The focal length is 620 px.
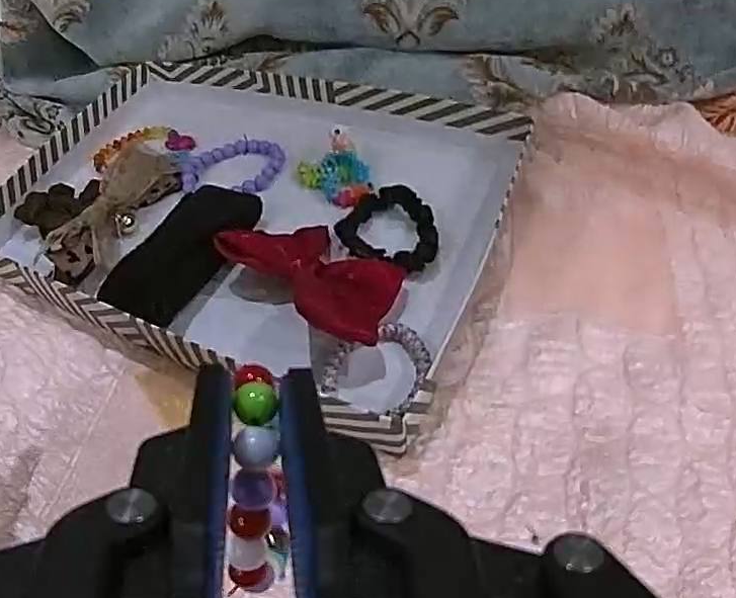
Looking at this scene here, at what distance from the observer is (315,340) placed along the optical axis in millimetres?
325

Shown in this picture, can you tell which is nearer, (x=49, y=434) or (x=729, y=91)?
(x=49, y=434)

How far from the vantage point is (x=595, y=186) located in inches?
15.24

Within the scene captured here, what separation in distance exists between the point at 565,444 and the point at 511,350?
59 millimetres

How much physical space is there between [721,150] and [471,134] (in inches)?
6.77

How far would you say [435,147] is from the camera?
0.411 m

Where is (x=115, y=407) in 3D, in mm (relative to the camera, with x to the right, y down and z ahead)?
(-129, 59, 302)

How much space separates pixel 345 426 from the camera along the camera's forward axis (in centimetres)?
27.3

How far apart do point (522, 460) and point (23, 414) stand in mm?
257

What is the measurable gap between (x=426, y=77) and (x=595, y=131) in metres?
0.133

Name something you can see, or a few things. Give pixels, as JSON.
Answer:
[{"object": "multicoloured bead bracelet", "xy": [253, 465]}]

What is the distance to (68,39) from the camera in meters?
0.482

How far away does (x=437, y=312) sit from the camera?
330 millimetres

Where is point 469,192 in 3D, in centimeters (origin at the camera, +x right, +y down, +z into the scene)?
(6.5, -6.5, 38.5)

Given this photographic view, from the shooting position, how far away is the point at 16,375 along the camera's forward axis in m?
0.314

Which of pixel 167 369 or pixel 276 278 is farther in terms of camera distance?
pixel 276 278

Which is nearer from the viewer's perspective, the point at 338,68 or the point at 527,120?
the point at 527,120

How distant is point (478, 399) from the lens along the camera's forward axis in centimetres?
29.5
